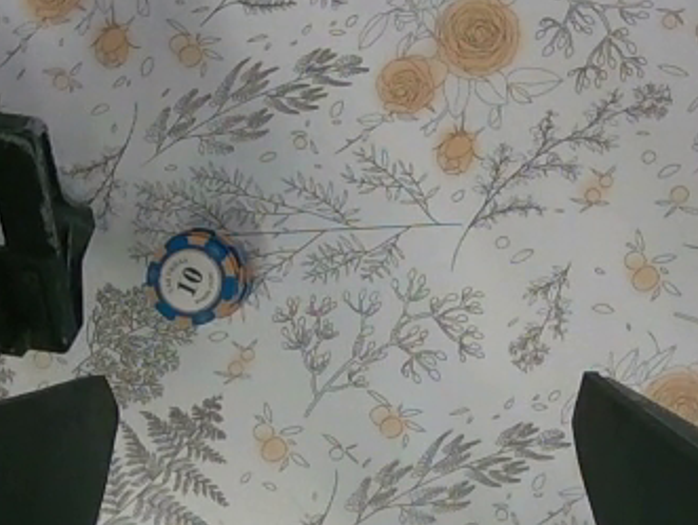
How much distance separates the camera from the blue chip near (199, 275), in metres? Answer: 0.366 metres.
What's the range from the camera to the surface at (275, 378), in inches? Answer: 15.6 inches.
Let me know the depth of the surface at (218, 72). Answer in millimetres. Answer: 400 millimetres.
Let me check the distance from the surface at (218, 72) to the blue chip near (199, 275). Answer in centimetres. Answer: 10.2 centimetres.
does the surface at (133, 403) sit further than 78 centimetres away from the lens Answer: No.
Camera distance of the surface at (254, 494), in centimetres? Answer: 39.8 centimetres.
